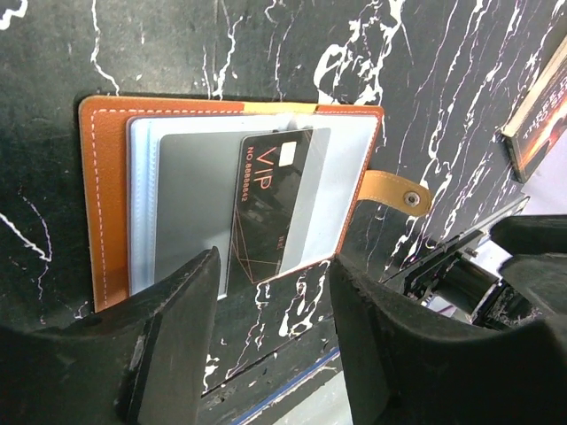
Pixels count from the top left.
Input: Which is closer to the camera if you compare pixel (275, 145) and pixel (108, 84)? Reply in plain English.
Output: Pixel (108, 84) is the nearer one.
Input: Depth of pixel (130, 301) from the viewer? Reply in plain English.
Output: Estimated at 9.0 cm.
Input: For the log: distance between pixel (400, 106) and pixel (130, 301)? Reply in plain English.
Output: Roughly 19.3 cm.
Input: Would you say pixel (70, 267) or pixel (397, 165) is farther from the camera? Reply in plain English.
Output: That's pixel (397, 165).
